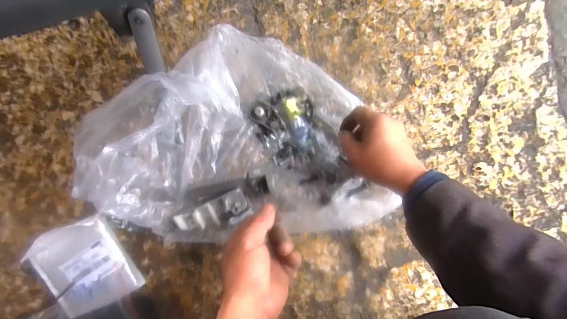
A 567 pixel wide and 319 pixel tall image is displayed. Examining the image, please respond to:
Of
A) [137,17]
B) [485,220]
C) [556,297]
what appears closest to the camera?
[556,297]

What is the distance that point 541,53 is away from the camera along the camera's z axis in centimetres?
47.2

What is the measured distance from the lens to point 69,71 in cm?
49.7

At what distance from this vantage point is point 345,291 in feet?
1.562

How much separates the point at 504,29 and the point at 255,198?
18.18 inches

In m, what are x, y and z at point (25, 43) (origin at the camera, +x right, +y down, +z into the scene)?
(-0.418, -0.188, 0.504)

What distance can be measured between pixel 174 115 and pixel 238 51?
0.128 meters

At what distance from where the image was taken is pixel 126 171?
433mm

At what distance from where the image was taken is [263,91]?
1.560 feet

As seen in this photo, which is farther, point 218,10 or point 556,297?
point 218,10

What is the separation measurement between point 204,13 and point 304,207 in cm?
34.4

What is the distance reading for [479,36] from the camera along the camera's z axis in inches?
18.70

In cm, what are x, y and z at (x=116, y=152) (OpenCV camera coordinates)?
(-22.8, -1.0, 42.4)

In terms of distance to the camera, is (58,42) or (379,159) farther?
(58,42)

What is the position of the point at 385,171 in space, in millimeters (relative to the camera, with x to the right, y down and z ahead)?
(114, 14, 347)

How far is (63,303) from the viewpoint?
46.8 centimetres

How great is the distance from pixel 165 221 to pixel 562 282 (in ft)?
1.483

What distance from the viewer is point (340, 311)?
47.7cm

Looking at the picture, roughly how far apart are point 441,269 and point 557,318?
0.303 ft

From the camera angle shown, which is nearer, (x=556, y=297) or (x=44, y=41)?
(x=556, y=297)

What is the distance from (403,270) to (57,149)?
570mm

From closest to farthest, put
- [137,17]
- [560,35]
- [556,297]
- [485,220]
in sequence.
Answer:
[556,297] → [485,220] → [137,17] → [560,35]

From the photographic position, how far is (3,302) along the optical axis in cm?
48.7
